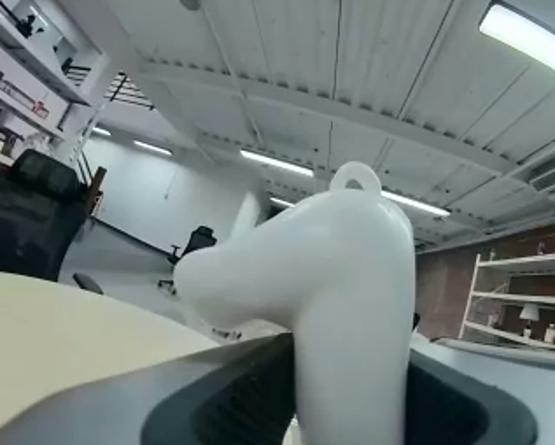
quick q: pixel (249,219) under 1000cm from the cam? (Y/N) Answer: Y
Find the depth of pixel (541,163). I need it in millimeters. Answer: 1892mm
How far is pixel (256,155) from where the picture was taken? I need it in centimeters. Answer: 402.1cm
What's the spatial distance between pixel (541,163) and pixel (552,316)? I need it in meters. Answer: 1.811m
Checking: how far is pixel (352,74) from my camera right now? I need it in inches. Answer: 83.8in
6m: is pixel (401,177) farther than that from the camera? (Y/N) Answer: N
